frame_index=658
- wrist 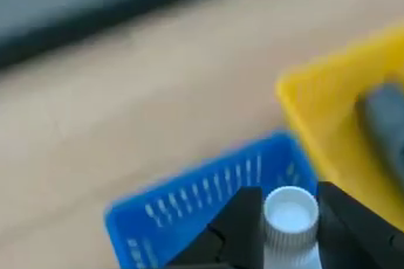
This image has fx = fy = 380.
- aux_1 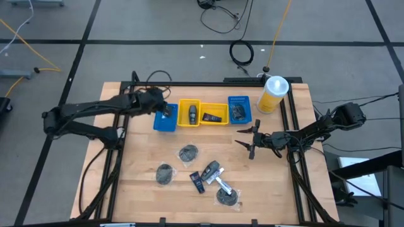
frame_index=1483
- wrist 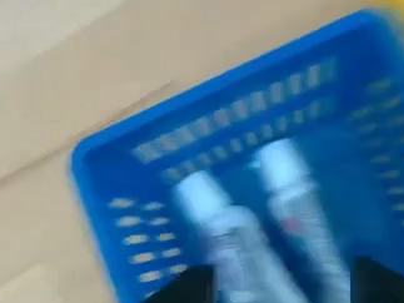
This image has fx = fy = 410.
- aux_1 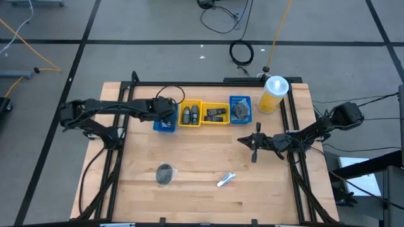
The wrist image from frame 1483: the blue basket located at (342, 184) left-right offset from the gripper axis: right by 3.1 cm
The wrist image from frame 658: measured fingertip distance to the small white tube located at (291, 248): 2.2 cm
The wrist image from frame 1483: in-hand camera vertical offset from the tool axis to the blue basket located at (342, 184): up by 0.3 cm
